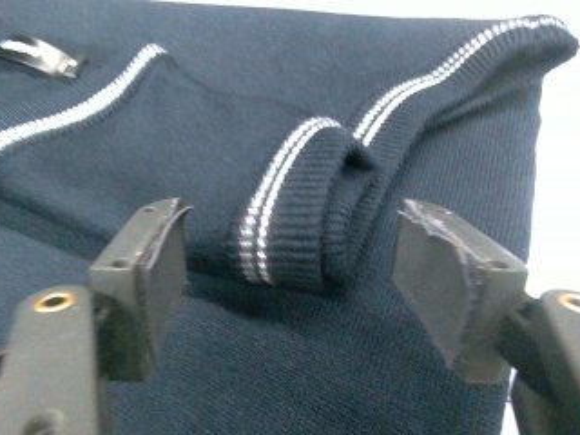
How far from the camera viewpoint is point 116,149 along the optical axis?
0.176 m

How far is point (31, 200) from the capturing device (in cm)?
17.2

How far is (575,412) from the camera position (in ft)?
0.185

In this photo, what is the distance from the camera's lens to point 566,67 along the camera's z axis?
0.206 metres

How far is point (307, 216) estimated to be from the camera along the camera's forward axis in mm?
130

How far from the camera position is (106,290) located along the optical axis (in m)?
0.072

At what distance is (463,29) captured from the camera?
0.659ft
